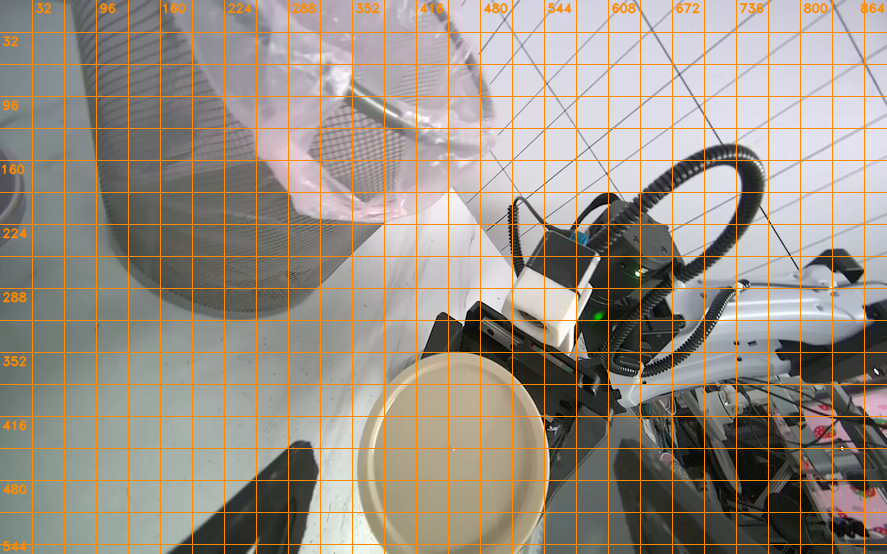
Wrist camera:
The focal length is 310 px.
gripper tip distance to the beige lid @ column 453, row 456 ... 41mm
